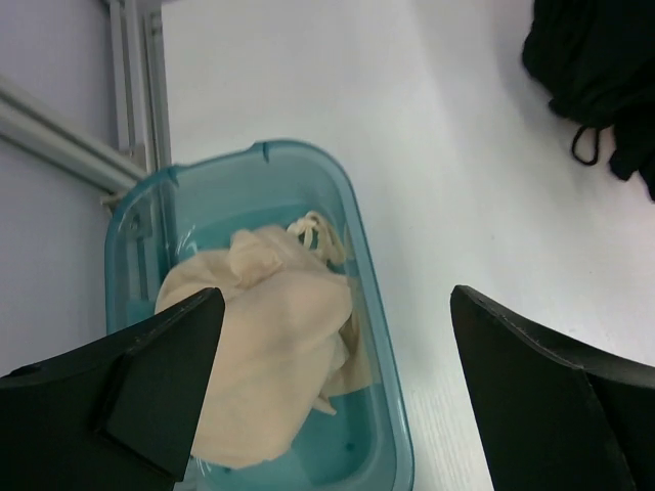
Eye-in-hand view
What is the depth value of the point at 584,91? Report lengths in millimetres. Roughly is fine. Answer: 328 millimetres
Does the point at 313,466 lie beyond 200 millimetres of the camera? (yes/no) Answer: yes
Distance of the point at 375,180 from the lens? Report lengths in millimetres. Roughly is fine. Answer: 453 millimetres
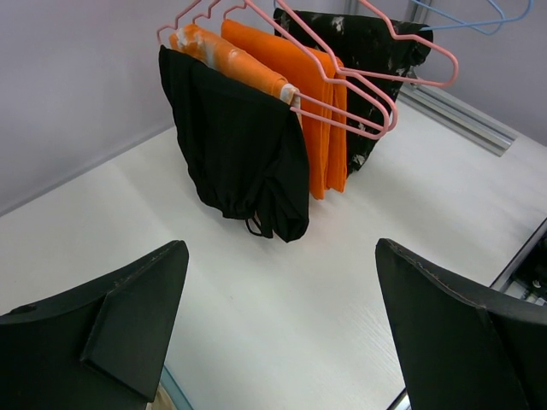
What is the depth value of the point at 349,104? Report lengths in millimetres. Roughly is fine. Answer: 579 millimetres
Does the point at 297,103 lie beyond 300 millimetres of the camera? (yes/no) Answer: yes
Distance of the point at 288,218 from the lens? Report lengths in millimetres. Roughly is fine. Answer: 486 millimetres
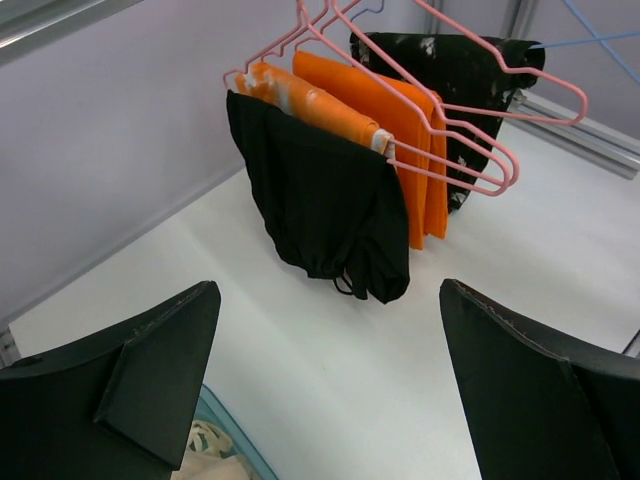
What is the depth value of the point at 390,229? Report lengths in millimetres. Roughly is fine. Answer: 428 millimetres
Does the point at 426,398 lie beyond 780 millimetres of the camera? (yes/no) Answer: no
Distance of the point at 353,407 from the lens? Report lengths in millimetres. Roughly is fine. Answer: 539 millimetres
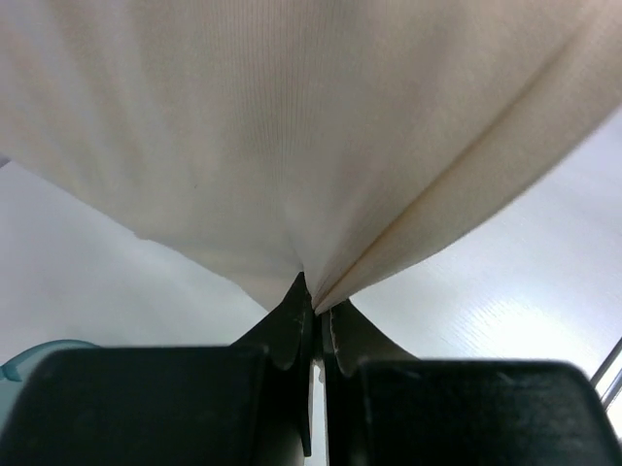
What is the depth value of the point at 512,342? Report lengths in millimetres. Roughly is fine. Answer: 395 millimetres
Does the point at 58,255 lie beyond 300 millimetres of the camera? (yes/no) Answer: yes
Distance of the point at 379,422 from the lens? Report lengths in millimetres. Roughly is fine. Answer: 30 millimetres
